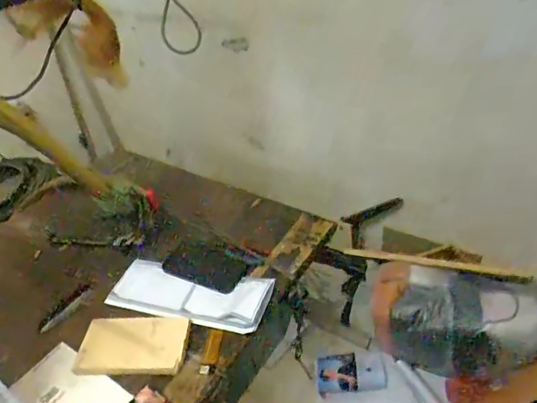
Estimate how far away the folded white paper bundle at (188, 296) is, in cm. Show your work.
Endpoints: (114, 285), (266, 308)
Actual size ≈ 29.4 cm
Size in pixels = √((266 - 114)² + (308 - 285)²) = 154 px
Focal length ≈ 450 px
Depth = focal length · actual size / size in pixels = 450 · 29.4 / 154 = 85.9 cm
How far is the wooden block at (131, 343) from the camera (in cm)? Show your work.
Endpoints: (79, 346), (186, 348)
Actual size ≈ 18.7 cm
Size in pixels = √((186 - 79)² + (348 - 346)²) = 107 px
Depth = focal length · actual size / size in pixels = 450 · 18.7 / 107 = 78.6 cm
